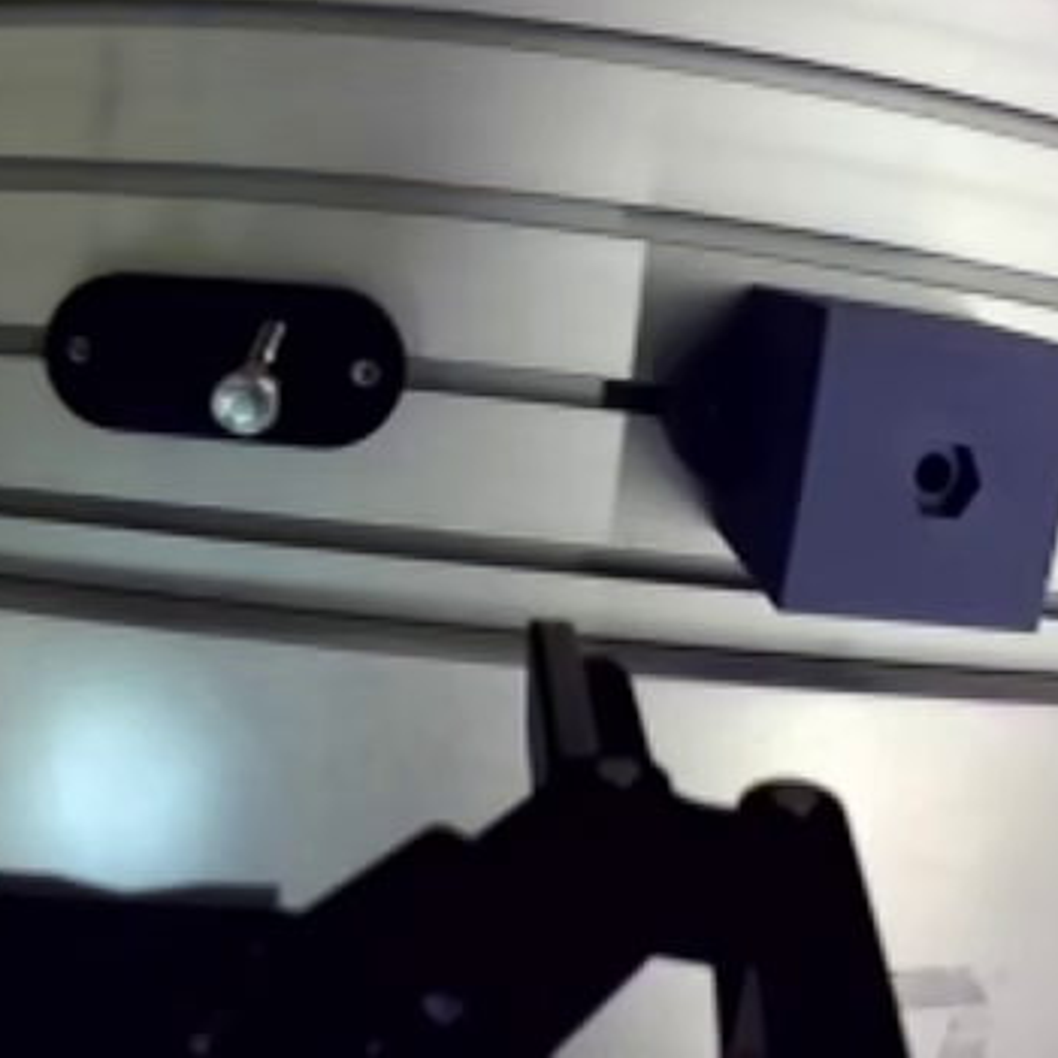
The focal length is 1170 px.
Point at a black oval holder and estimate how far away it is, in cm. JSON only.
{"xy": [149, 334], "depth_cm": 31.3}
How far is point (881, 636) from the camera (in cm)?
34.9
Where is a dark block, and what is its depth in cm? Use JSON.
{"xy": [875, 424], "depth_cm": 25.9}
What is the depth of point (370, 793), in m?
0.35
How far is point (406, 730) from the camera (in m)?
0.34
